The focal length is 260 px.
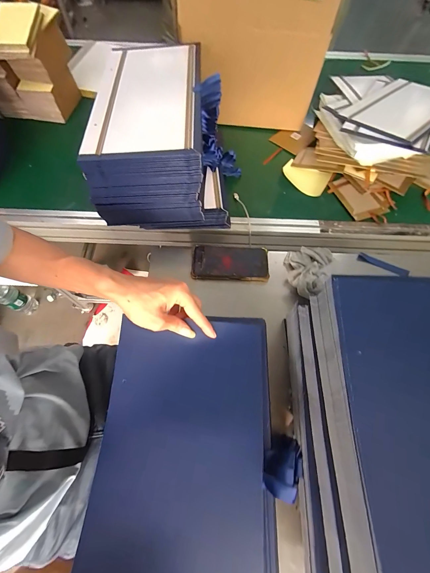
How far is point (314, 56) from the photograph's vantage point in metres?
0.619

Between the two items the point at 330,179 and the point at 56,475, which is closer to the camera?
the point at 56,475

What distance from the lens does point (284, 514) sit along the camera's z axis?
0.395m

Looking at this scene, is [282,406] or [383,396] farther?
[282,406]

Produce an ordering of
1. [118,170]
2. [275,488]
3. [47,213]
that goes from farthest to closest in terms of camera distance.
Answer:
[47,213], [118,170], [275,488]

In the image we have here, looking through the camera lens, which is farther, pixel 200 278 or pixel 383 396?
pixel 200 278

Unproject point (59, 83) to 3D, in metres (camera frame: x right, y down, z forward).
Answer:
(-0.497, -0.646, 0.815)

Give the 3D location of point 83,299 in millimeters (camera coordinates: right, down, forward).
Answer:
(-557, 55, 1081)

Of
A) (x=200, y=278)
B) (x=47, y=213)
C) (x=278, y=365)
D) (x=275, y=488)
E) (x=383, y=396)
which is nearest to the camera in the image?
(x=275, y=488)

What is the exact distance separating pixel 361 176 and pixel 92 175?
65.4 cm

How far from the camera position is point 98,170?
17.62 inches

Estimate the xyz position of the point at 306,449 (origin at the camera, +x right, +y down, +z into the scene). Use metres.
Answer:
(0.134, 0.238, 0.372)

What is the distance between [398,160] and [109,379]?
855 millimetres

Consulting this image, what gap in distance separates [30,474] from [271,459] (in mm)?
331

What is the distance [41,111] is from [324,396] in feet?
3.401

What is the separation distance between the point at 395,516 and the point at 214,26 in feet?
3.120

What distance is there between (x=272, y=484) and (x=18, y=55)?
104.3cm

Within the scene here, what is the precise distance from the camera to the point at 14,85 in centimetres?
71.3

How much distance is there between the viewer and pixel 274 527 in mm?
327

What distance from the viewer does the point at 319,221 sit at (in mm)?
649

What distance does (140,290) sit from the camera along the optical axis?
32.5 centimetres

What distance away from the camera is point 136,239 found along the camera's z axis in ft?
2.245

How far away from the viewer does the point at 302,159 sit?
729mm
